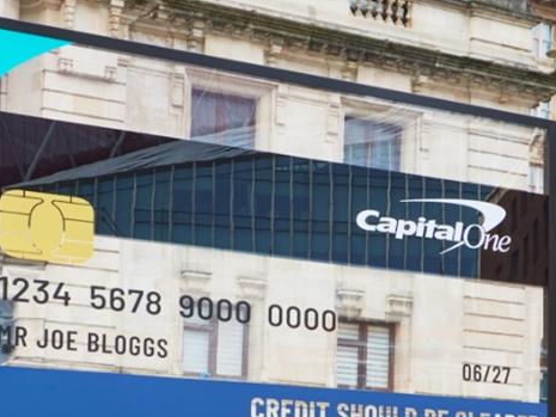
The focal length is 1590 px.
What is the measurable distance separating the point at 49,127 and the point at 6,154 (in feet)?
0.97

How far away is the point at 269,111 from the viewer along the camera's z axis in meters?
9.38

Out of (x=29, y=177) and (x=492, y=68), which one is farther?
(x=492, y=68)

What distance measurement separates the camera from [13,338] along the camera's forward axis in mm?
8700

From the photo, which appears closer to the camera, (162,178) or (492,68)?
(162,178)

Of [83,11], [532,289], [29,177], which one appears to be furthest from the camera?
[83,11]

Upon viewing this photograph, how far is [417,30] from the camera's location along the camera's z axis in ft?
104

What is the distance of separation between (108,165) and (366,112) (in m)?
1.92

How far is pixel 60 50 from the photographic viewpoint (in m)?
9.15

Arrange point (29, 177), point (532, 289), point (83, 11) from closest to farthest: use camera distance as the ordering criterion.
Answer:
point (29, 177) → point (532, 289) → point (83, 11)

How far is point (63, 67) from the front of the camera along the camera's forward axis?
9.11 metres

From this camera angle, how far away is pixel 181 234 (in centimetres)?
928

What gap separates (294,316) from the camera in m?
9.66

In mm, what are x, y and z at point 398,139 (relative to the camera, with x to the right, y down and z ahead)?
(784, -449, 10356)

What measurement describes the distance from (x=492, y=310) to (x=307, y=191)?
1543 mm

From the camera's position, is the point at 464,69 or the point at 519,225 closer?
the point at 519,225

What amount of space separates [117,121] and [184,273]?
3.14ft

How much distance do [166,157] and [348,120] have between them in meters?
1.23

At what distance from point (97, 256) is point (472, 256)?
109 inches

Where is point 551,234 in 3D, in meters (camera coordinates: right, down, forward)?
(1.88, 0.18, 10.92)

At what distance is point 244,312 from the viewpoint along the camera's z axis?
31.0 ft

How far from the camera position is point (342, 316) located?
32.3ft

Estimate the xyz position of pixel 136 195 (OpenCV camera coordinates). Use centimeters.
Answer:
(-81, -7, 918)
